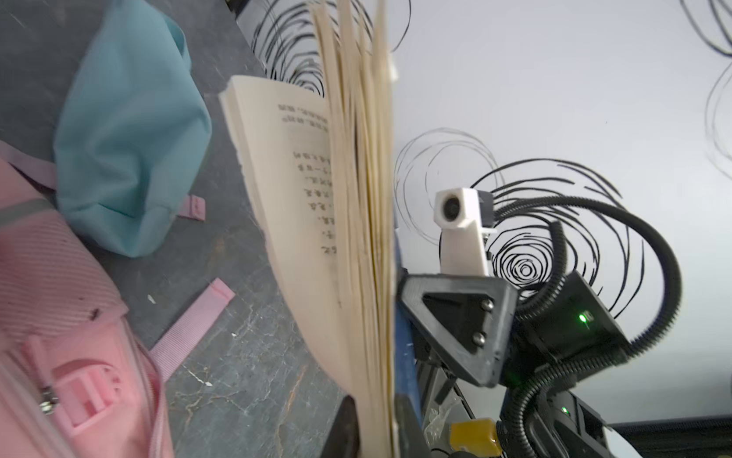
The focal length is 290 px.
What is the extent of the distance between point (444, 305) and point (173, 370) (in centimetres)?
24.1

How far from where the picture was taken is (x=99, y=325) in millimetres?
211

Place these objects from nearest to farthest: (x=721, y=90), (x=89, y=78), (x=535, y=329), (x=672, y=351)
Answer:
1. (x=535, y=329)
2. (x=89, y=78)
3. (x=721, y=90)
4. (x=672, y=351)

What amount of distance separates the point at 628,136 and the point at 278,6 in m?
0.614

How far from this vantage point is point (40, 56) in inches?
11.34

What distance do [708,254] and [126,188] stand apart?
0.711 meters

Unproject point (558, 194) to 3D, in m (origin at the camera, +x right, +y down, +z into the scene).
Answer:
(0.307, -0.050, 0.459)

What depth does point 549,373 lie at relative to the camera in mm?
227

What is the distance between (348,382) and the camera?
84 millimetres

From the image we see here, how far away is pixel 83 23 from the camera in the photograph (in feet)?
1.088

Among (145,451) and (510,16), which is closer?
(145,451)

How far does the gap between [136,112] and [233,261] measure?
0.528 feet

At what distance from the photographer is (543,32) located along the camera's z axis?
41.3cm

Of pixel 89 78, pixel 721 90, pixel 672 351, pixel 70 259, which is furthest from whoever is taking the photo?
pixel 672 351

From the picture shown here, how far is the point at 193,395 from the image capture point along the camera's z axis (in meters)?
0.265

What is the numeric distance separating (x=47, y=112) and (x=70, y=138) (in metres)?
0.040

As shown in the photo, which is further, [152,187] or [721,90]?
[721,90]

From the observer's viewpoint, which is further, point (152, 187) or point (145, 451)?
point (152, 187)

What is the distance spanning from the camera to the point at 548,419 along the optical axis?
0.232 metres

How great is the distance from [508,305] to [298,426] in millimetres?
270

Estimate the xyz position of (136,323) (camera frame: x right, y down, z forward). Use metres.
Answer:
(-0.196, 0.076, 0.257)

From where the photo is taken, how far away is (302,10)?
0.549 meters

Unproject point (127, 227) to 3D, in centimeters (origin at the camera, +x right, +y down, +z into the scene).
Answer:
(-19.4, 0.0, 24.8)
